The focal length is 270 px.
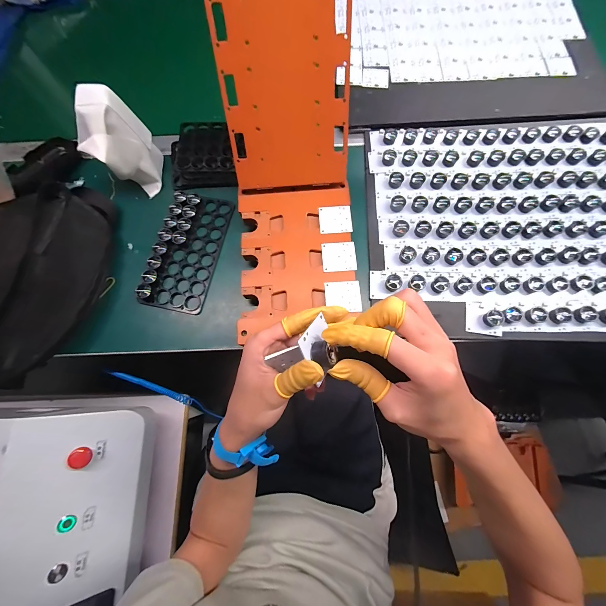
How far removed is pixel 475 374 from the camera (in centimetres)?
93.4

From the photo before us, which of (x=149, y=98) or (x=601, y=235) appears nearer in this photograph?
(x=601, y=235)

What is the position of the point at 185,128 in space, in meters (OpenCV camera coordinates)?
(-0.205, -0.304, 0.474)

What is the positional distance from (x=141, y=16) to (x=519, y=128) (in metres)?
0.940

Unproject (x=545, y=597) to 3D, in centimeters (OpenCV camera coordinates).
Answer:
(22.5, 27.3, 25.1)

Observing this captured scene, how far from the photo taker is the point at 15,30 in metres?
0.607

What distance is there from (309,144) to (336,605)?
0.594 m

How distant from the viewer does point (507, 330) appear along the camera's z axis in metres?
0.383

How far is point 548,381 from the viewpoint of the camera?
816 mm

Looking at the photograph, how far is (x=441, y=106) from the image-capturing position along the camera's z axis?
47.3 cm

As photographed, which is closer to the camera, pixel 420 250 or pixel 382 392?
pixel 382 392

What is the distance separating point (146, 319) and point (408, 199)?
17.67 inches

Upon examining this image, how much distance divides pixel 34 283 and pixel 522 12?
98.9 centimetres

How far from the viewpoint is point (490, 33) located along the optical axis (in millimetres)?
521

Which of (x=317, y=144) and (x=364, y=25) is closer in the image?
(x=317, y=144)

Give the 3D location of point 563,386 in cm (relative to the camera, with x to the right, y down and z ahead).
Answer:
(77.2, 24.7, 80.4)

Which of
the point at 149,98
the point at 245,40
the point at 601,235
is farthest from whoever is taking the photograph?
the point at 149,98

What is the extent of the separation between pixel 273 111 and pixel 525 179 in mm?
399

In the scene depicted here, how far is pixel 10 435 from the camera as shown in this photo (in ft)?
1.252

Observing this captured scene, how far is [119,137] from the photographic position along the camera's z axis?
38.6 centimetres

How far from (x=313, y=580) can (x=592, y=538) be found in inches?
74.54

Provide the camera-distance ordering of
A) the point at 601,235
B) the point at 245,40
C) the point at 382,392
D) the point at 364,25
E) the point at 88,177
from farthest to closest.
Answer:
the point at 364,25
the point at 88,177
the point at 601,235
the point at 245,40
the point at 382,392

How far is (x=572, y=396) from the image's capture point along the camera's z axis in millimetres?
805
